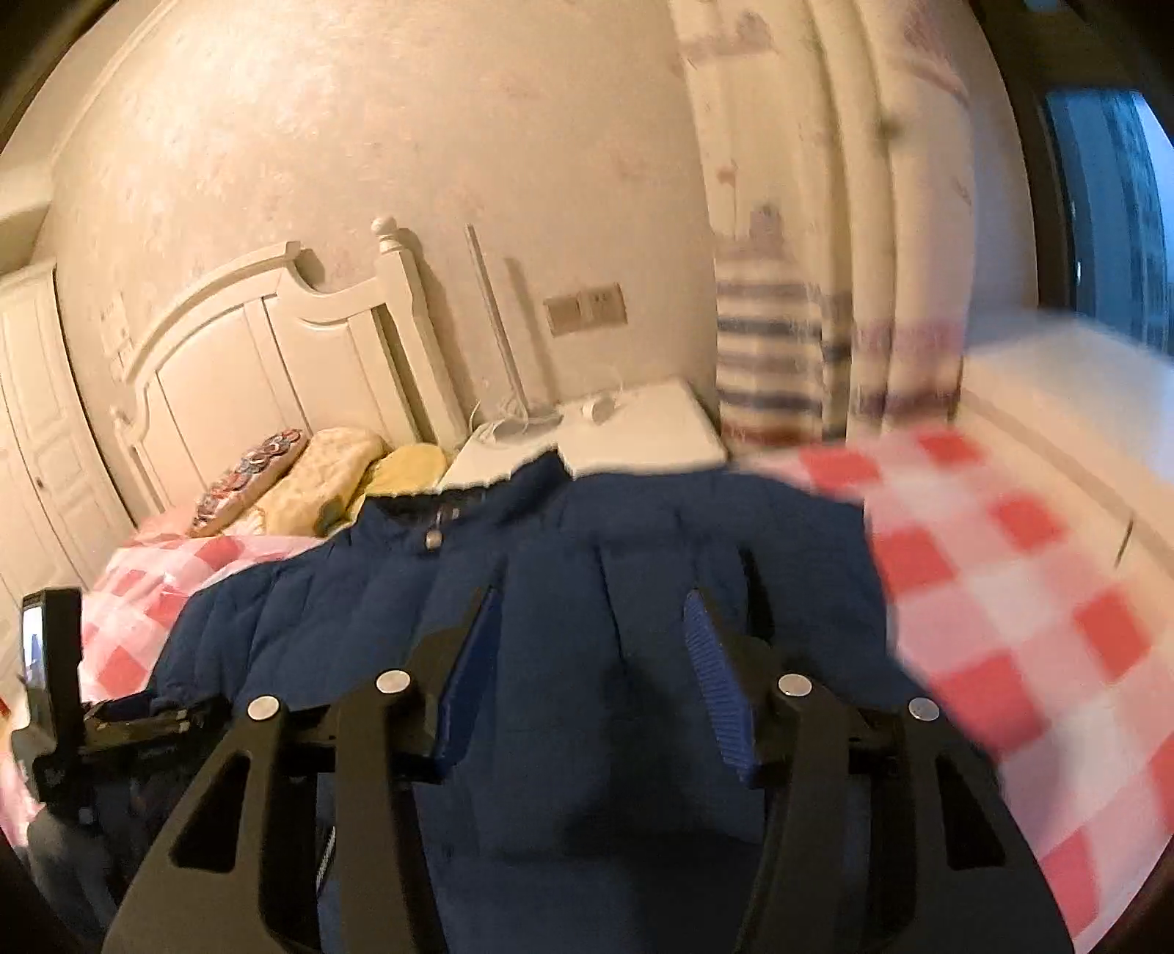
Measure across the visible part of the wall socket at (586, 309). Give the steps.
Physical size ≈ 17.8 cm
Edges: (547, 316), (624, 303)
Apparent size = √((624 − 547)² + (316 − 303)²) = 78 px
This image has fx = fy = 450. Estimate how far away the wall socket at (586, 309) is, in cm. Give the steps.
Depth = focal length × physical size ÷ apparent size = 450 × 17.8 ÷ 78 = 102.7 cm
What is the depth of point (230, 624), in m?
0.226
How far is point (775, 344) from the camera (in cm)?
66.0
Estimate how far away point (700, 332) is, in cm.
98.9
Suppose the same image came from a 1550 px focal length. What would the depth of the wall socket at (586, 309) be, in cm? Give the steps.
Depth = focal length × physical size ÷ apparent size = 1550 × 17.8 ÷ 78 = 353.7 cm
